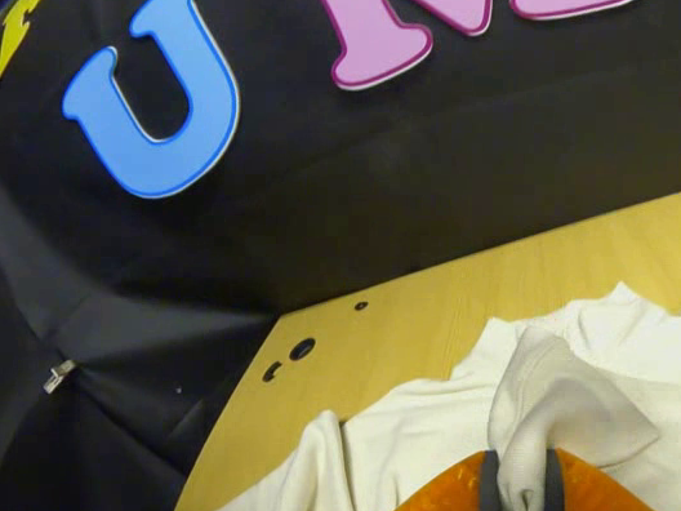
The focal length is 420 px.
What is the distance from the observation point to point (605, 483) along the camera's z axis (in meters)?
0.083

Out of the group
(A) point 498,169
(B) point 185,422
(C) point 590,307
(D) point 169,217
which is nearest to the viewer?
(C) point 590,307

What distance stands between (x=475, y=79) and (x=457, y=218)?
0.224m

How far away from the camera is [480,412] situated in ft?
1.104

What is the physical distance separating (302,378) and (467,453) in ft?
1.054

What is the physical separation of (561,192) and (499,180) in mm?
90

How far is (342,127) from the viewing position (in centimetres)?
48.5

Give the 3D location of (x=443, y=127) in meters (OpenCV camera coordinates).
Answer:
(0.111, -0.174, 0.463)

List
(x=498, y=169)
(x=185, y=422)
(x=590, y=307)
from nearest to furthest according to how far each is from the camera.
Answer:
(x=590, y=307) → (x=498, y=169) → (x=185, y=422)

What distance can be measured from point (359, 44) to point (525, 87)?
0.647ft

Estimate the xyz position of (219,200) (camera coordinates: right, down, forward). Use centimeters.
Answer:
(-18.1, -8.7, 58.1)

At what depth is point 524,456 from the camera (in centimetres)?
11.6

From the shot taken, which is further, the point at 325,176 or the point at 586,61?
the point at 325,176

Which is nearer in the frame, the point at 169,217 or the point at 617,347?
the point at 617,347

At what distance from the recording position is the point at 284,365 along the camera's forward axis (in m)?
0.654

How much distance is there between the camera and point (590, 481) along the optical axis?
0.284 ft

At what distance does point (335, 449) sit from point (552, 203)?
0.448m

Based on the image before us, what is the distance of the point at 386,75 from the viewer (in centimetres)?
42.6

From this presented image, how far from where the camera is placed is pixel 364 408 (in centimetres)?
45.1

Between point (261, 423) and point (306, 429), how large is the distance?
5.62 inches

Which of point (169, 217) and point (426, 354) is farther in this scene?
point (169, 217)

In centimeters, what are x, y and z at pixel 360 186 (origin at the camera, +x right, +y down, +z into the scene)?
(2.3, -10.2, 54.5)

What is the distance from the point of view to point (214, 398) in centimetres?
87.1
